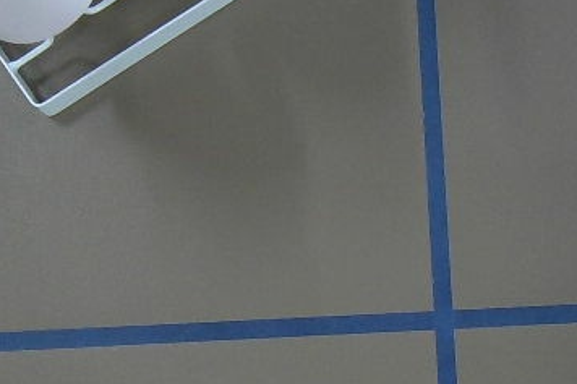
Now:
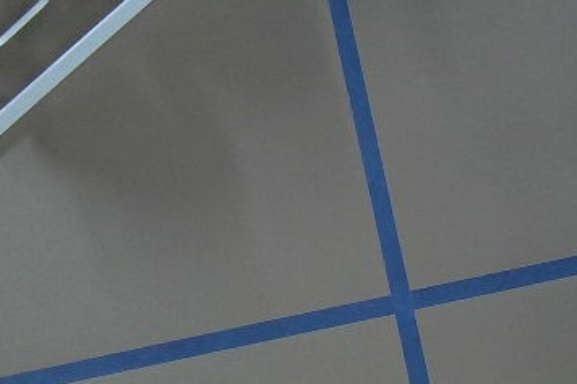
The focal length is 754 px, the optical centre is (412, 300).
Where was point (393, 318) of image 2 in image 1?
[432, 334]
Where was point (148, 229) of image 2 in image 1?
[210, 210]
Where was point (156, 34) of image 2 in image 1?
[247, 24]
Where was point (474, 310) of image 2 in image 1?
[511, 338]
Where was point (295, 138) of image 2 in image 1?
[365, 145]
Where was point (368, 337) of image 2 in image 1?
[405, 348]
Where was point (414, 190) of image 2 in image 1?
[471, 213]
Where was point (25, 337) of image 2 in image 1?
[75, 295]
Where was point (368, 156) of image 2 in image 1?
[433, 173]
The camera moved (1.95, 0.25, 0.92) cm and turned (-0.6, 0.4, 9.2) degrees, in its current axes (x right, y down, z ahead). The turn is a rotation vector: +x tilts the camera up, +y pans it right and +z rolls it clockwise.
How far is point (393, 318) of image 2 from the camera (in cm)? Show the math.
In image 1: (432, 334)
Lens distortion: small
Corrected for the turn = (432, 334) rotated by (0.6, -0.4, -9.2) degrees = (431, 323)
Parallax in x = 431 − 393 = 38 px
Pixels from centre = 431 − 412 = 19 px
Depth = (focal length × move right − pixels from centre × move ahead) / parallax = (754 × 1.95 − 19 × 0.92) / 38 = (1470.3 − 17.48) / 38 = 1452.82 / 38 = 38.2 cm
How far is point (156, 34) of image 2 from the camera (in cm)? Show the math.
In image 1: (247, 24)
Lens distortion: small
Corrected for the turn = (247, 24) rotated by (0.6, -0.4, -9.2) degrees = (198, 45)
Parallax in x = 198 − 156 = 42 px
Pixels from centre = 198 − 412 = -214 px
Depth = (focal length × move right − pixels from centre × move ahead) / parallax = (754 × 1.95 − (-214) × 0.92) / 42 = (1470.3 − (-196.88)) / 42 = 1667.18 / 42 = 39.7 cm
